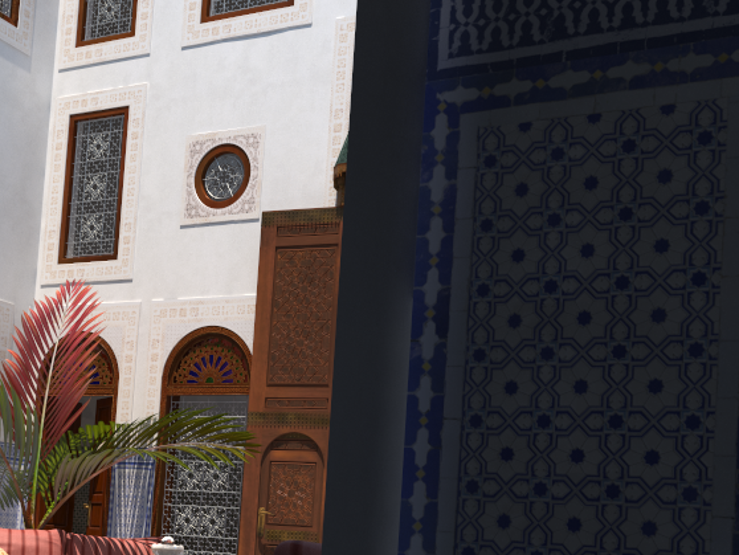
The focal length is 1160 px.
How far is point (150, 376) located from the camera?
22.4 feet

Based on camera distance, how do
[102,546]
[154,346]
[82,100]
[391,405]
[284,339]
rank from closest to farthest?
[391,405] < [102,546] < [284,339] < [154,346] < [82,100]

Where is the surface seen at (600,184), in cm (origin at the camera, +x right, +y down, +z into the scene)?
(19, -7, 102)

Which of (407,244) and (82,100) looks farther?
(82,100)

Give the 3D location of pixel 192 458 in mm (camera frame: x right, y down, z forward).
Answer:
(-1439, 1468, 9299)

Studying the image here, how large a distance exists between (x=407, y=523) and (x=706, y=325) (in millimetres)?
300

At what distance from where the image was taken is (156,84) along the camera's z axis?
7.31m

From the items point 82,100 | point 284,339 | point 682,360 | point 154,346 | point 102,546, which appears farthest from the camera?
point 82,100

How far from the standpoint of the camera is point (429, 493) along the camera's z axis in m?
1.01

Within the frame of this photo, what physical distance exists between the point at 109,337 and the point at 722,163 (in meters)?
6.35

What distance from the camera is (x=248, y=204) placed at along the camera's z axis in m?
6.81

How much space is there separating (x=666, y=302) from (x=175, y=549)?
9.67 feet

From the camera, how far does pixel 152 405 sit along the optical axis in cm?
678

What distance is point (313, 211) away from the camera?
6510 mm

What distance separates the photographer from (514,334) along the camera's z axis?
1018mm

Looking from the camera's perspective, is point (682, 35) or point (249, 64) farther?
point (249, 64)

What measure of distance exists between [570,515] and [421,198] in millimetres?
321

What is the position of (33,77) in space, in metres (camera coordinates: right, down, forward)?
(-2.14, -1.26, 7.53)

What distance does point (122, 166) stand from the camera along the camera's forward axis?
729 cm

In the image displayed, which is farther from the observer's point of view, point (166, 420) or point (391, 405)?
point (166, 420)

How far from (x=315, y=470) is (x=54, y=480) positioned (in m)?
1.39

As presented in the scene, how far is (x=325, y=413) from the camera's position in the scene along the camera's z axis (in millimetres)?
6199

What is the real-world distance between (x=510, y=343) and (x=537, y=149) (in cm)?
17
